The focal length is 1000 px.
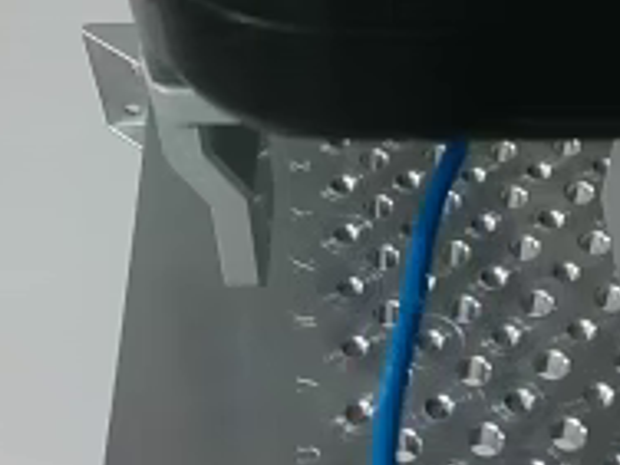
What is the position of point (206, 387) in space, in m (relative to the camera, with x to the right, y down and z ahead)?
(-0.026, 0.039, 0.258)

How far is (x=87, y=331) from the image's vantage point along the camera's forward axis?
0.33 m

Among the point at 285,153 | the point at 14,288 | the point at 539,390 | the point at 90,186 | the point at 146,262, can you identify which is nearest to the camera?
the point at 539,390

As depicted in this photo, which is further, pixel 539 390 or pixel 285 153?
pixel 285 153

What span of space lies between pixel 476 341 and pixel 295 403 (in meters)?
0.05

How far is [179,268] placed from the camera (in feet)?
0.94

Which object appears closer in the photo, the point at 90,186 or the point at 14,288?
the point at 14,288

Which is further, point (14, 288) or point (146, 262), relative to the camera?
point (14, 288)

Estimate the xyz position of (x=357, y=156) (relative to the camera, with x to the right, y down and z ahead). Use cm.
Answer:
(1.5, -2.4, 31.0)

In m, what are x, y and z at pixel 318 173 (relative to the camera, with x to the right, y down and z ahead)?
(0.003, -0.018, 0.306)

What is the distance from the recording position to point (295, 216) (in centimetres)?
29.5

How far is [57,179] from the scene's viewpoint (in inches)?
14.58

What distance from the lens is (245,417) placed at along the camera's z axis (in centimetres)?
25.2

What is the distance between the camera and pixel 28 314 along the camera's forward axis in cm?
33.4

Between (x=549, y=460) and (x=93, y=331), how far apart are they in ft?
0.52

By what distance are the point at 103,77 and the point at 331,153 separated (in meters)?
0.12

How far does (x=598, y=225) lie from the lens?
11.16 inches

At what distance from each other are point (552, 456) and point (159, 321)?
10.8 centimetres

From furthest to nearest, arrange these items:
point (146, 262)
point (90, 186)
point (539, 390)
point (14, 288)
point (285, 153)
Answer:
1. point (90, 186)
2. point (14, 288)
3. point (285, 153)
4. point (146, 262)
5. point (539, 390)

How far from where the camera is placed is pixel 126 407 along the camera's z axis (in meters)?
0.26

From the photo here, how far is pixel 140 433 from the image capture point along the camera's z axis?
25.1 cm

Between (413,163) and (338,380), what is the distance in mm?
81

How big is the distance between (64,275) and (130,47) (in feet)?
0.31
